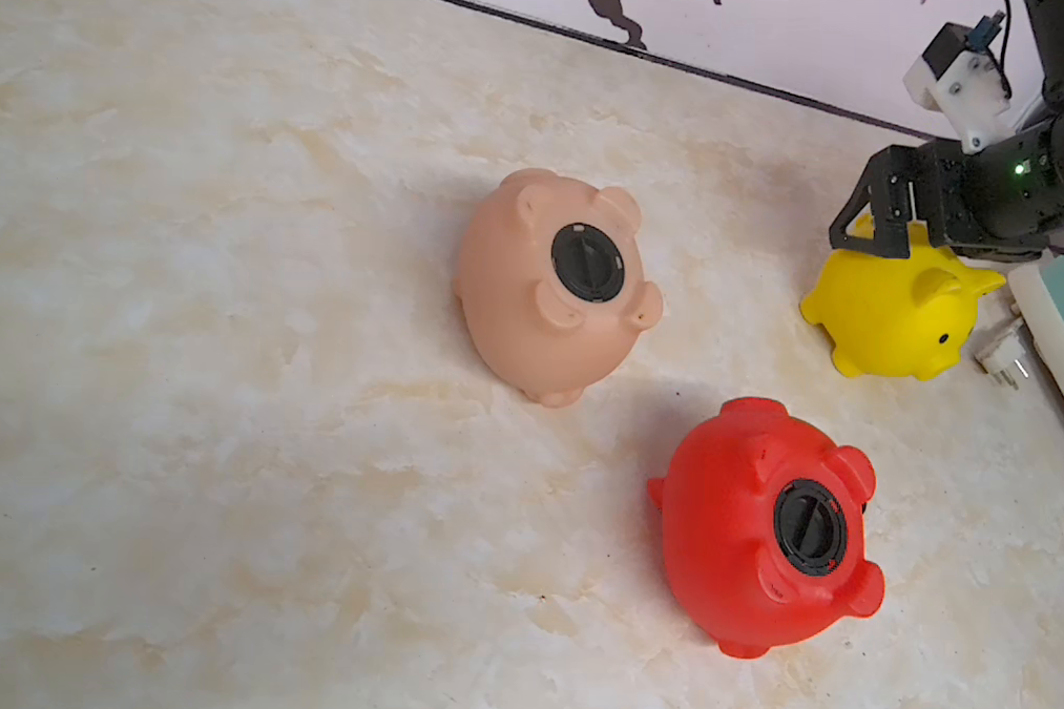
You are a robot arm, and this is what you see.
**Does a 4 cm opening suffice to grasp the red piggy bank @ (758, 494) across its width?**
No

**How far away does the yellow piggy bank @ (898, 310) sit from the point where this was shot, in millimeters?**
Its depth is about 494 mm.

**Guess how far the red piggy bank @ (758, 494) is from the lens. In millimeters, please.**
It's roughly 332 mm from the lens.

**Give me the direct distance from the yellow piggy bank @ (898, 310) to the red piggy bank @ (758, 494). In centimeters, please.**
Looks like 23.1 cm.

